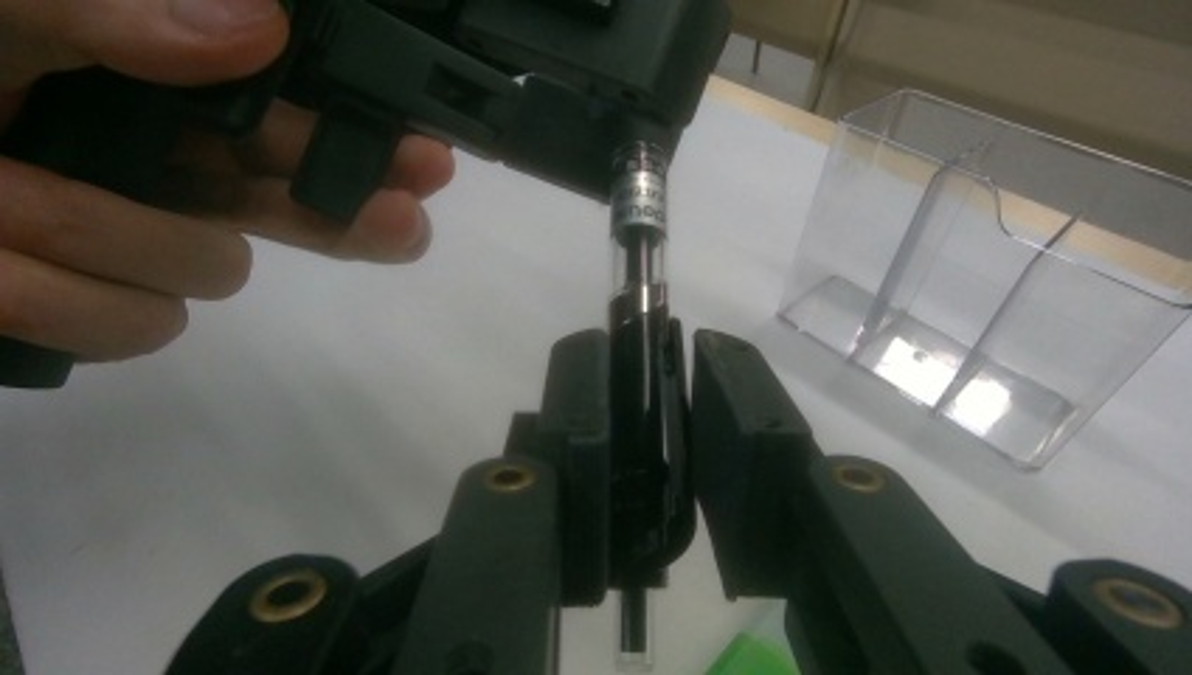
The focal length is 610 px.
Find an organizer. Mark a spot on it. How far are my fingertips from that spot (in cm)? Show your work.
Where the fingertips would meet: at (643, 373), depth ≈ 11.2 cm
Organizer: at (990, 277), depth ≈ 21.8 cm
Ahead = object depth - fingertip depth = 21.8 - 11.2 = 10.6 cm
Right of the fingertips ≈ 13.3 cm
Down from the fingertips ≈ -2.8 cm
Straight-line distance = √(ahead² + right² + down²) = √(10.6² + 13.3² + (-2.8)²) = 17.2 cm
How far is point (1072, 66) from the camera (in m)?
1.320
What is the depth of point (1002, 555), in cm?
21.4
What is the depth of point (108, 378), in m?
0.246
